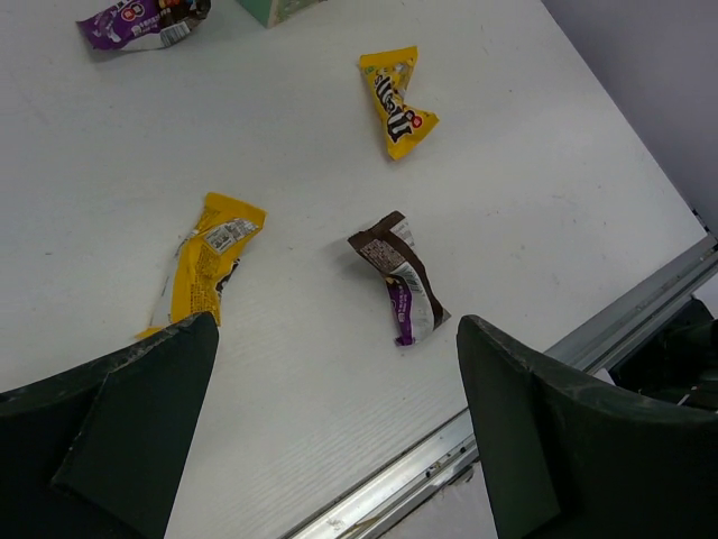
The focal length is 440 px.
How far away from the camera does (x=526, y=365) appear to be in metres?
0.095

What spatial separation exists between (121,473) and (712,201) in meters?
0.833

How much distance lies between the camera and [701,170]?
25.68 inches

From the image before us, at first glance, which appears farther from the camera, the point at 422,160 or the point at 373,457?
the point at 422,160

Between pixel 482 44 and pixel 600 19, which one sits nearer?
pixel 482 44

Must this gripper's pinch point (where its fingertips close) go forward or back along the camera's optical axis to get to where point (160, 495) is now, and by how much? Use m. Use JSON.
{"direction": "back", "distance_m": 0.040}

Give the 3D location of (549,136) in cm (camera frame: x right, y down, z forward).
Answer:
(26.5, -18.3, 58.4)

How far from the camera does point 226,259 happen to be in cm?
36.1

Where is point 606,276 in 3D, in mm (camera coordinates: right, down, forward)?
(309, 4, 527)

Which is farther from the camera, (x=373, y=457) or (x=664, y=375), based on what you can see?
(x=664, y=375)

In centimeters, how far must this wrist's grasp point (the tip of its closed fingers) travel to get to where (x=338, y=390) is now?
23.6

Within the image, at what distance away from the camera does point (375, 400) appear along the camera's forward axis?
1.241 ft

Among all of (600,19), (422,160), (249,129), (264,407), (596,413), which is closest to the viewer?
(596,413)

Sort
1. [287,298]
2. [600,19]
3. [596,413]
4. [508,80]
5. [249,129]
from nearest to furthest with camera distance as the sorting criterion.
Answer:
[596,413], [287,298], [249,129], [508,80], [600,19]

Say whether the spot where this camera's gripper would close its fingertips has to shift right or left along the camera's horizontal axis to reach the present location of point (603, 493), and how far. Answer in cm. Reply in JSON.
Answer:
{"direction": "right", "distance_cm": 4.3}

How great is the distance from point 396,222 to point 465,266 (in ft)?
0.346

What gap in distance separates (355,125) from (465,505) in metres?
0.383

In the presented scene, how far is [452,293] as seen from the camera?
44.4 centimetres

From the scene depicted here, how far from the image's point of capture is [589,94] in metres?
0.652

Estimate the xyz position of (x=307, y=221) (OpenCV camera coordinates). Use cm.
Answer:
(-4.0, -4.9, 41.7)

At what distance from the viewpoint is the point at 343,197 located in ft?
1.444

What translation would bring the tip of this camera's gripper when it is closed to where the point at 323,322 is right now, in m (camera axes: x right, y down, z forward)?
(-0.018, 0.026, 0.238)

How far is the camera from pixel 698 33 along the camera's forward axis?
0.605 metres

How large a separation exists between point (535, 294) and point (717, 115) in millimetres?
426

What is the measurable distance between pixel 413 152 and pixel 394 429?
0.967ft

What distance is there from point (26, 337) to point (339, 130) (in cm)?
33.4

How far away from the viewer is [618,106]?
712 millimetres
